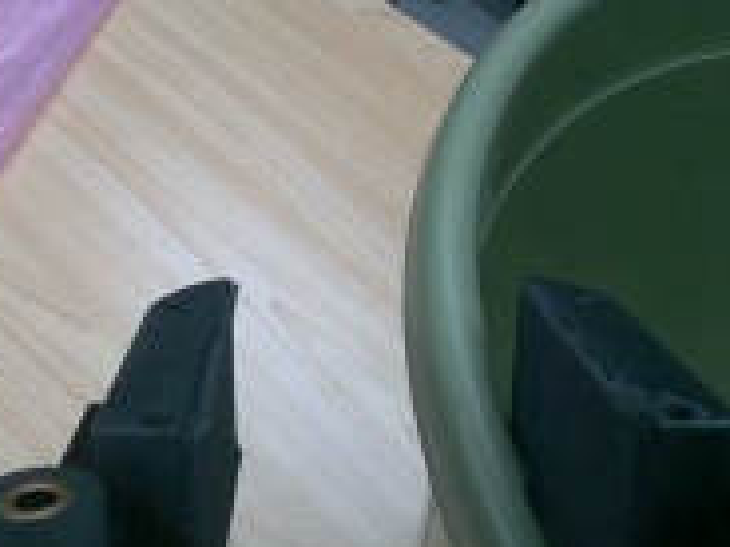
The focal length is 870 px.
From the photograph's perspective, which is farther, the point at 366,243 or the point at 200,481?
the point at 366,243

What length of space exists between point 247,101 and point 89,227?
10.5 cm

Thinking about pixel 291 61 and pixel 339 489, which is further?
pixel 291 61

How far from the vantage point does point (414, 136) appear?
0.42m

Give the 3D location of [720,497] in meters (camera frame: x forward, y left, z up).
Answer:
(0.072, -0.029, -0.018)

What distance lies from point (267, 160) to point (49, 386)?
0.14 metres

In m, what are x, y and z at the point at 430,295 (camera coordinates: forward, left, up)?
(0.100, -0.007, -0.003)

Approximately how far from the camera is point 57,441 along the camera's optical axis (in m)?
0.30

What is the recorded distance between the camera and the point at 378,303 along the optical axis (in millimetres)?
354

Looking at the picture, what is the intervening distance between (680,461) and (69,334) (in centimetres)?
29.4

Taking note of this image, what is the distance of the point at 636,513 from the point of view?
7.1cm

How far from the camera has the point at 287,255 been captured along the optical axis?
14.32 inches

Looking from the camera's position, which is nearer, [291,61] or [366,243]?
[366,243]

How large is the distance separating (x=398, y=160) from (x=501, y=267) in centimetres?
23.3

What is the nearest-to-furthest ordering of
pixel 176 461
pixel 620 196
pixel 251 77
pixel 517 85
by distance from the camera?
pixel 176 461 → pixel 517 85 → pixel 620 196 → pixel 251 77

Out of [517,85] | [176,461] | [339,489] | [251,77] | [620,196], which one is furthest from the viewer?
[251,77]

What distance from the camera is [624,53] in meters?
0.18

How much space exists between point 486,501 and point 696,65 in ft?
0.45

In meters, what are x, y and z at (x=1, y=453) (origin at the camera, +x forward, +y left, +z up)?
(0.295, 0.128, -0.064)

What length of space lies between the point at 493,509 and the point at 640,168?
0.13 metres

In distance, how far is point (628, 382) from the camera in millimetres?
76

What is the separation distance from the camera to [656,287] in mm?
210

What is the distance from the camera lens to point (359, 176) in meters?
0.40
